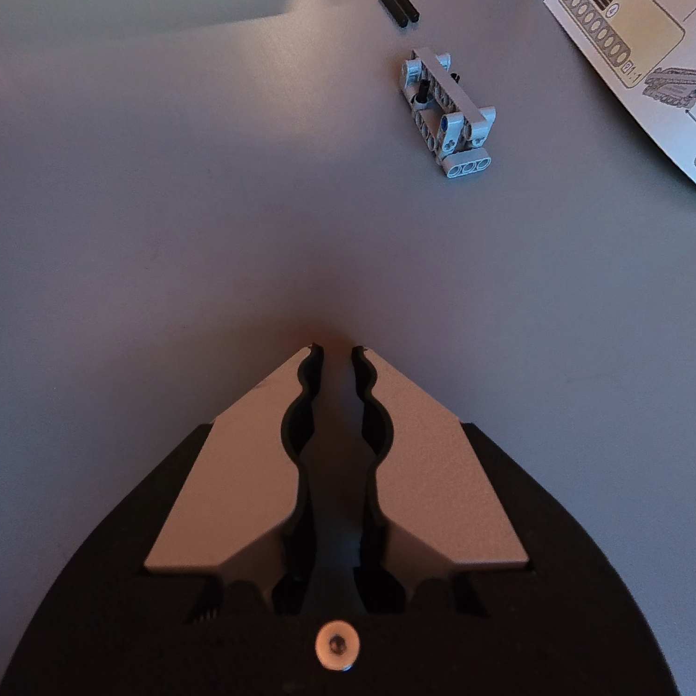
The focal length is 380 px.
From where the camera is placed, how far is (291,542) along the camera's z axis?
6.8cm

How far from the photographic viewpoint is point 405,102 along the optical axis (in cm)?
21.5

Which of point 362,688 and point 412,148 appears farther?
point 412,148

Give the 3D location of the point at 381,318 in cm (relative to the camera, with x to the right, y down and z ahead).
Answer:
(1.4, -1.1, 16.4)

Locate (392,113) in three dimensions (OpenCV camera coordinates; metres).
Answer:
(0.023, -0.121, 0.211)

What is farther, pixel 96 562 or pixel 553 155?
pixel 553 155

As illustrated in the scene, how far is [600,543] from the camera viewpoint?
5.27 inches

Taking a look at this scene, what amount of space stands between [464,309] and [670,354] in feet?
0.30

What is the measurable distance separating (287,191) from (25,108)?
13.6 cm

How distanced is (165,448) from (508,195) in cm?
19.5

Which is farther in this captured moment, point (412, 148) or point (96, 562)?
point (412, 148)

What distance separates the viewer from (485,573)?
0.06 metres

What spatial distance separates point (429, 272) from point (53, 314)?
0.526 ft

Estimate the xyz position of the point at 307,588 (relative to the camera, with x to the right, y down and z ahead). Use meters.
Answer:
(-0.014, 0.084, 0.122)

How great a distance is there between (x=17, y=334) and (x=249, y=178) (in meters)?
0.12

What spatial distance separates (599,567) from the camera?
6.0 cm

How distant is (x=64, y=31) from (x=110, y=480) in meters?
0.24

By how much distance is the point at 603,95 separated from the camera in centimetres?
22.6

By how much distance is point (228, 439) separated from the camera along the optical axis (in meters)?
0.09

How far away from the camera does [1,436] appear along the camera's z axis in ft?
0.44

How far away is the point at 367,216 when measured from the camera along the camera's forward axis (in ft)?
0.61
